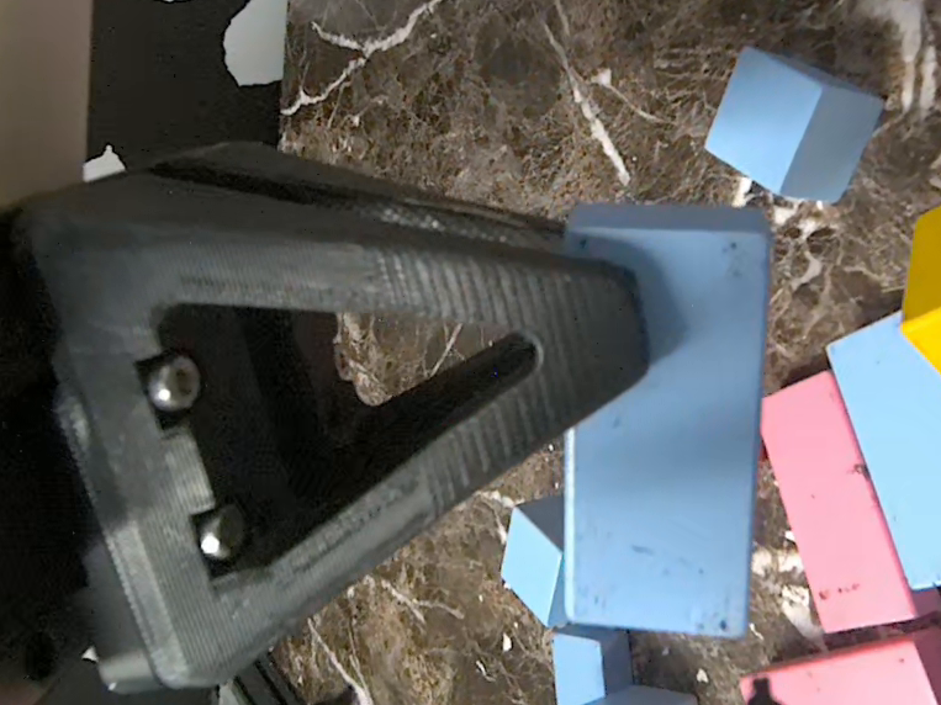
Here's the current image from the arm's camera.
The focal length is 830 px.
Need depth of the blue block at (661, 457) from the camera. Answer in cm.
Approximately 10.9 centimetres
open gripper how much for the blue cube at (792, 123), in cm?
Approximately 4.1 centimetres
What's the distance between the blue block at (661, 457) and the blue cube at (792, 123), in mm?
Approximately 135 millimetres
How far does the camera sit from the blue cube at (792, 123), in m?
Approximately 0.221 metres
